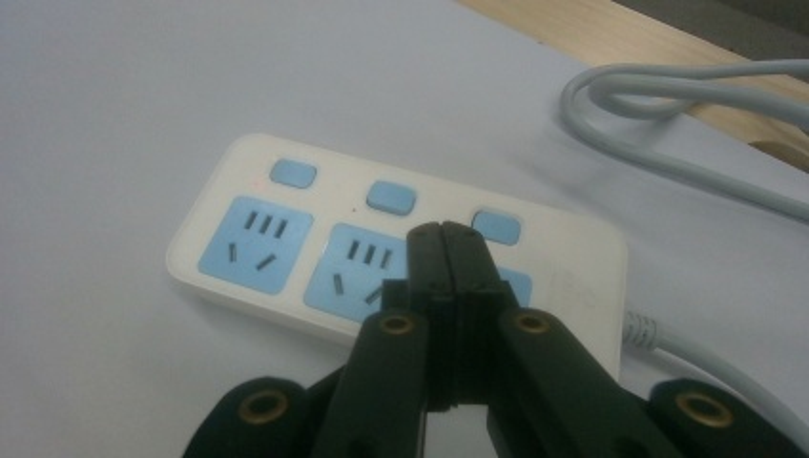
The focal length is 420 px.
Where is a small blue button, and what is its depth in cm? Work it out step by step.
Location: (390, 197)
Endpoints: (369, 192), (415, 203)
Size in the image = √((415 - 369)² + (203 - 192)²) = 47 px
Actual size ≈ 1.9 cm
Depth = focal length × actual size / size in the image = 420 × 1.9 / 47 = 17.0 cm
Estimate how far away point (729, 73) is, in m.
0.214
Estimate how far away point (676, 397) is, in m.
0.057
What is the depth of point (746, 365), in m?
0.166
